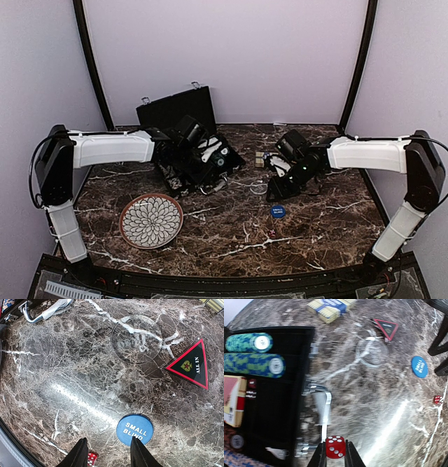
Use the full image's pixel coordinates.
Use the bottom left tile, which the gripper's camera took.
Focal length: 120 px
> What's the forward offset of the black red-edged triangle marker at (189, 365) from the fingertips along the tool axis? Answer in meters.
0.048
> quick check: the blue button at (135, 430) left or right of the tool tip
right
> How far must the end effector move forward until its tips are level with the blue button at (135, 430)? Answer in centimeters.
4.2
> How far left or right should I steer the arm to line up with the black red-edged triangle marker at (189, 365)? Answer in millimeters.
right: 89
